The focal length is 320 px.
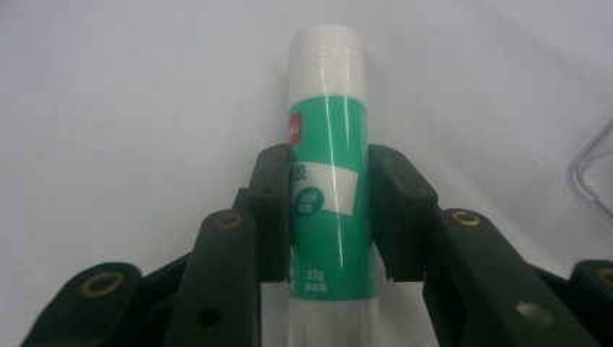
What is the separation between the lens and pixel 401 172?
0.078 m

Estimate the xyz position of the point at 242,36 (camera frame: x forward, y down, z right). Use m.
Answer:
(0.127, -0.055, -0.026)

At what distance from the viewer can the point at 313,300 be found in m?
0.070

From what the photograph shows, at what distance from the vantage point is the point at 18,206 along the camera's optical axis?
108 millimetres

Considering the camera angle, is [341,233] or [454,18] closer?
[341,233]

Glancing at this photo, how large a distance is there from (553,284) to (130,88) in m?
0.142

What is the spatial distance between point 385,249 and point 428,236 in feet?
0.036

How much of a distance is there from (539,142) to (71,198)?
17.1 centimetres

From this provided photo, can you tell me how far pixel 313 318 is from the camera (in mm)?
70

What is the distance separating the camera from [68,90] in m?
0.120

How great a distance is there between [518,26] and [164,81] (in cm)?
14.7

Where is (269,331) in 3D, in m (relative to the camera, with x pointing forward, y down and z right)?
(0.096, 0.049, -0.011)

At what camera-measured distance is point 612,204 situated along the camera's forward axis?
0.359ft

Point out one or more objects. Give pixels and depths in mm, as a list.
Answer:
- green-and-white glue stick (328, 195): 75 mm

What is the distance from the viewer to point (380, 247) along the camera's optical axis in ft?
0.261

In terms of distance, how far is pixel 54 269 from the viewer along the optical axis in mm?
102

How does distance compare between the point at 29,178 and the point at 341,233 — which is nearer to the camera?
the point at 341,233

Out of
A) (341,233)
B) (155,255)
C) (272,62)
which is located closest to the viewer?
(341,233)
